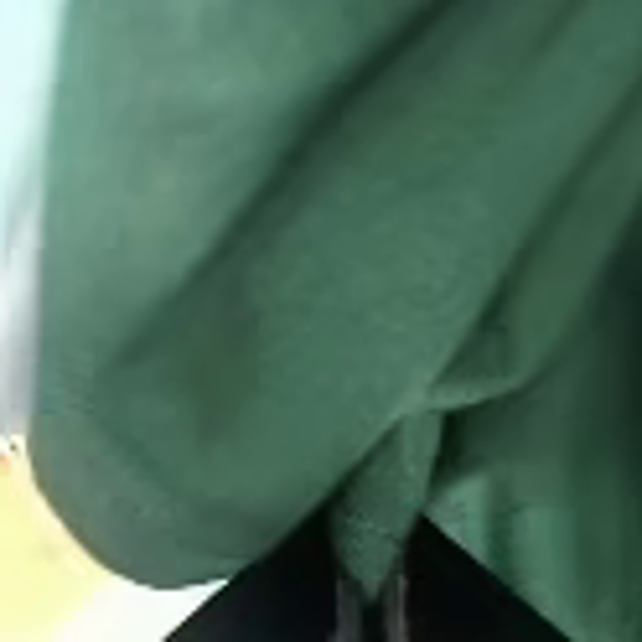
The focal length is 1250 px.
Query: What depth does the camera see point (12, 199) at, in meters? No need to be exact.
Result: Its depth is about 0.13 m.
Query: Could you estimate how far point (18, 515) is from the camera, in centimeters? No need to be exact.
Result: It's about 15 cm away.
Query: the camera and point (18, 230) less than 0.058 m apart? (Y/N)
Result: N.
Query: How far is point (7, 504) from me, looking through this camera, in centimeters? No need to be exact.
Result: Around 15 cm.
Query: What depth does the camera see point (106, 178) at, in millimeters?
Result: Estimated at 120 mm.
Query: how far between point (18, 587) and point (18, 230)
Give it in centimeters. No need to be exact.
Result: They're about 5 cm apart.
